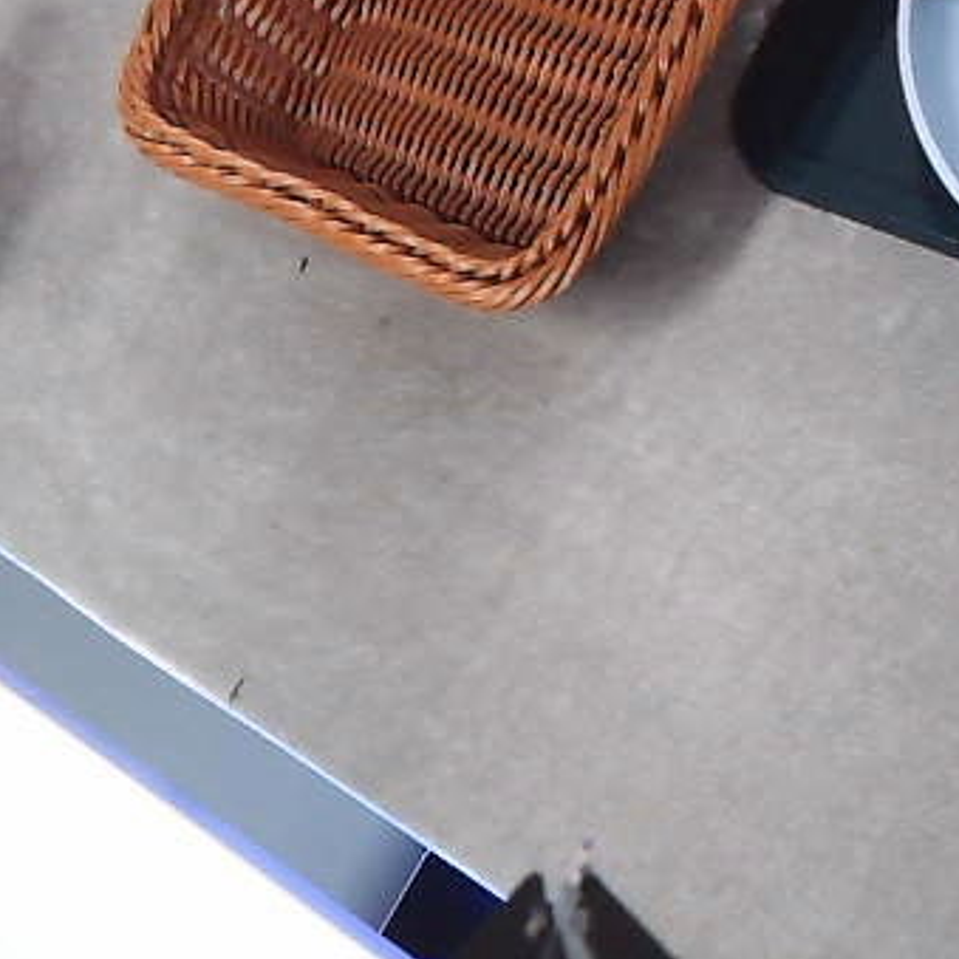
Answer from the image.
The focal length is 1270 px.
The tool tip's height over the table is 24.5 centimeters.
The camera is 37.4 centimeters above the table.
